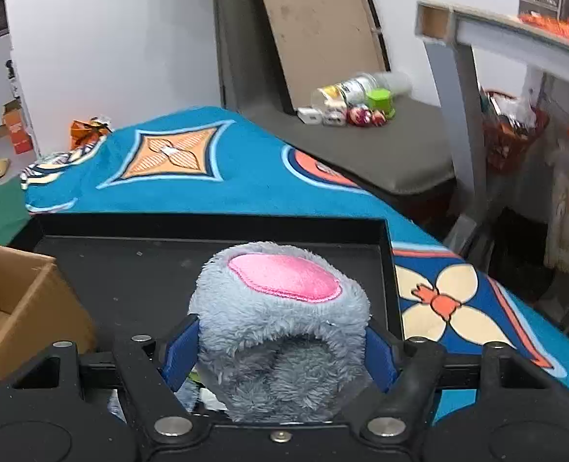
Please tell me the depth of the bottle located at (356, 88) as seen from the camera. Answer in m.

About 0.740 m.

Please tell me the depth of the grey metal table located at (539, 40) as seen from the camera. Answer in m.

About 0.219 m.

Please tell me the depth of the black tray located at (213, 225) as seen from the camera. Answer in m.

About 0.359 m.

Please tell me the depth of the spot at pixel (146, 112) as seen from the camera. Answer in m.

About 1.548 m.

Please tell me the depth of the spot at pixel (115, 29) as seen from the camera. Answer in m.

About 1.255 m.

